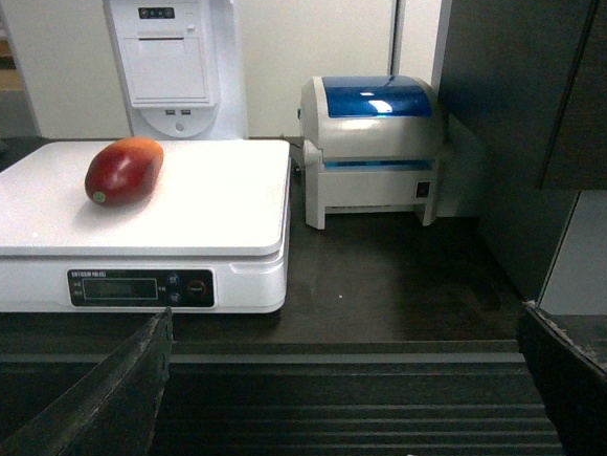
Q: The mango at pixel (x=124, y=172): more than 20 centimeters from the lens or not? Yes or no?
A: Yes.
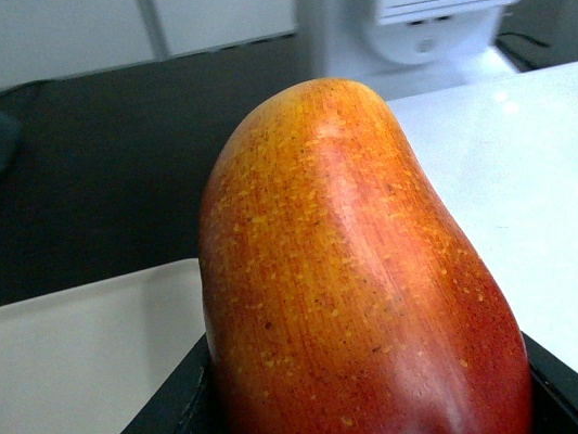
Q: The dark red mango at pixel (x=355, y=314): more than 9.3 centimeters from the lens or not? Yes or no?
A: No.
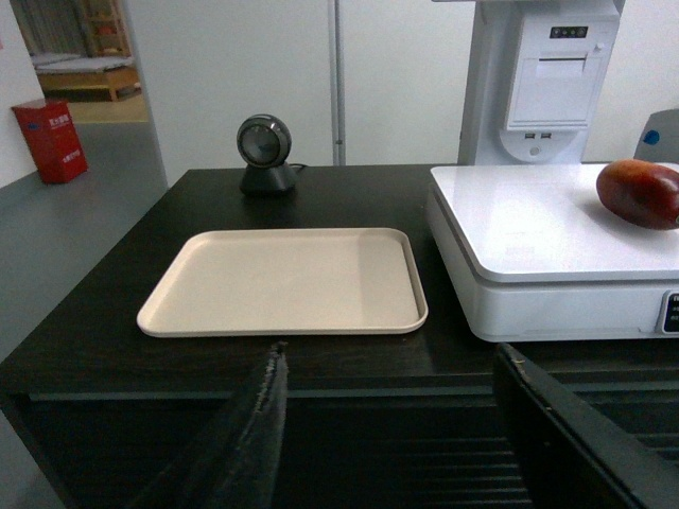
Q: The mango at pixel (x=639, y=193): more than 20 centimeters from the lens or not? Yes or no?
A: Yes.
